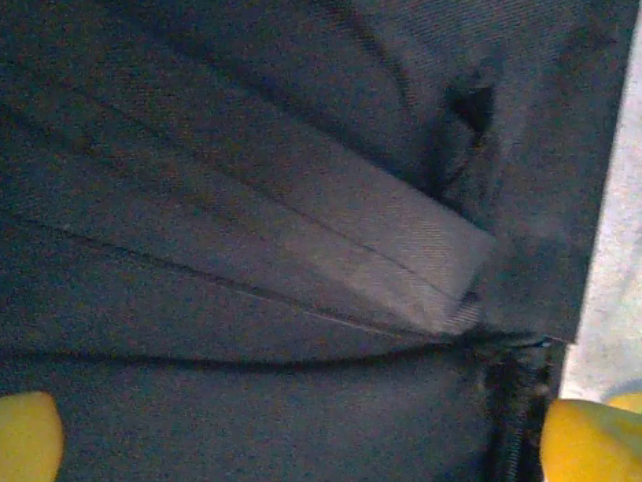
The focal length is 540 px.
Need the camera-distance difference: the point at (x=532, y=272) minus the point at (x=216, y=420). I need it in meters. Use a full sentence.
From the camera, the point at (x=532, y=272) is more distant than the point at (x=216, y=420) by 0.074 m.
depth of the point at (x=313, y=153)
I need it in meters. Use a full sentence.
Measured from the camera, the point at (x=313, y=153) is 0.157 m away.
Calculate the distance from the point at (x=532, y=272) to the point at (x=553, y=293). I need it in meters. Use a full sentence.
In the real scene, the point at (x=532, y=272) and the point at (x=553, y=293) are separated by 0.014 m, point to point.
